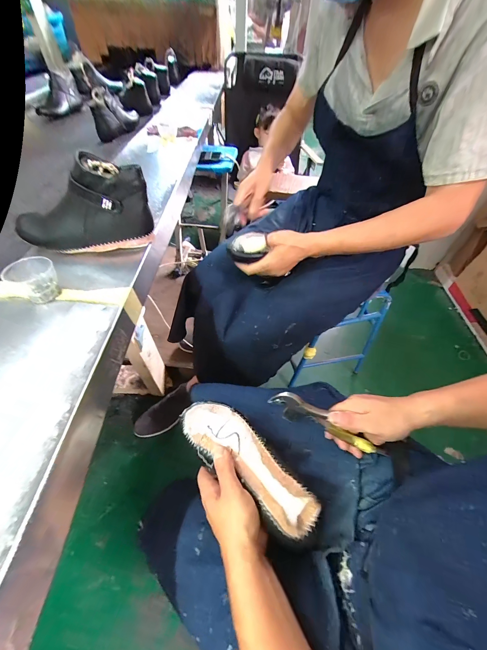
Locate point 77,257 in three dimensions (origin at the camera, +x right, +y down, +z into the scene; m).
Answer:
(-0.308, -0.125, 0.474)

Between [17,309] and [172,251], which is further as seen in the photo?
[172,251]

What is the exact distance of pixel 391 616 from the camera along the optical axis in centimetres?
22.9

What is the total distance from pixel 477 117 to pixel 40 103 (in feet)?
5.088

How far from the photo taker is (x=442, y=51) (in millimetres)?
391

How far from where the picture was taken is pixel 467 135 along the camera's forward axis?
1.273 feet

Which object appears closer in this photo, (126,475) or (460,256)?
(126,475)

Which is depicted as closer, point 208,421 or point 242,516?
point 242,516

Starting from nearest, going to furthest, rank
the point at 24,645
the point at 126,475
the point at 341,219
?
the point at 24,645
the point at 341,219
the point at 126,475

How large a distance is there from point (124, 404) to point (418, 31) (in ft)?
3.915

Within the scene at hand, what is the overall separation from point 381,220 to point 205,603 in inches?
25.07

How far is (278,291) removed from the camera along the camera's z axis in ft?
2.083

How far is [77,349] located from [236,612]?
353mm

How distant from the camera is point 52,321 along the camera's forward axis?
0.381 meters

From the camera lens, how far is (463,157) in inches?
15.80

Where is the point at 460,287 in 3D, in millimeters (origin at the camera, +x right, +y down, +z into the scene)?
(997, -173, 1177)

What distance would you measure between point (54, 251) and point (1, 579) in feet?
1.475

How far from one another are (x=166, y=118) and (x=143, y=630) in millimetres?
2159

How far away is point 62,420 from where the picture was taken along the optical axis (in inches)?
11.43

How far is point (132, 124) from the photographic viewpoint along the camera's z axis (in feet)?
3.208

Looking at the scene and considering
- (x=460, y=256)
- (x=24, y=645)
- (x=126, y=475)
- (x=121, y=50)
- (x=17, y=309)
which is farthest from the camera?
(x=121, y=50)

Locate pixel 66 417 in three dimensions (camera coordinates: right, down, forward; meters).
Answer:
(-0.201, 0.106, 0.292)

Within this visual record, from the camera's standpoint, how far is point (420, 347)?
1191 mm
